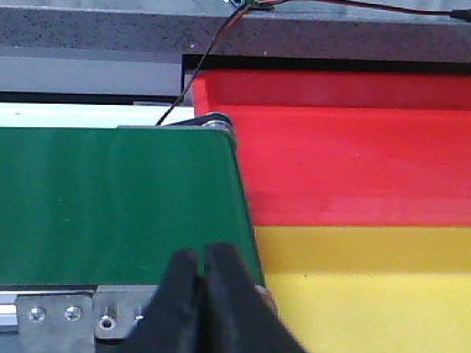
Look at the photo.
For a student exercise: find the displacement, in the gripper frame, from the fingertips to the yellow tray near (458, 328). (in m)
right 0.144 metres; down 0.155 metres; forward 0.182 metres
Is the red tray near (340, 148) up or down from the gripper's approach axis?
down
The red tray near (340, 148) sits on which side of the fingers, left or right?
right
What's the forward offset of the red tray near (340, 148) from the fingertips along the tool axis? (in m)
0.391 metres
